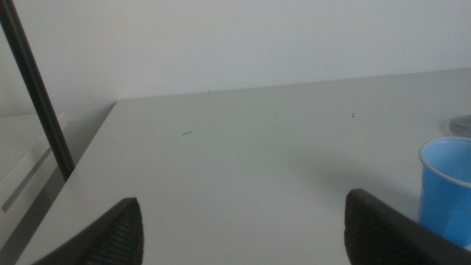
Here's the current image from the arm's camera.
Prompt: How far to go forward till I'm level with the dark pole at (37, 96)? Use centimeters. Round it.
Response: About 33 cm.

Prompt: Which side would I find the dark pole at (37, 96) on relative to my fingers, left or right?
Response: Left.

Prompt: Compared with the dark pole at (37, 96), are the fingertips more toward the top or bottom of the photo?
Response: Bottom.

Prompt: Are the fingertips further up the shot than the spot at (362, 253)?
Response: Yes.

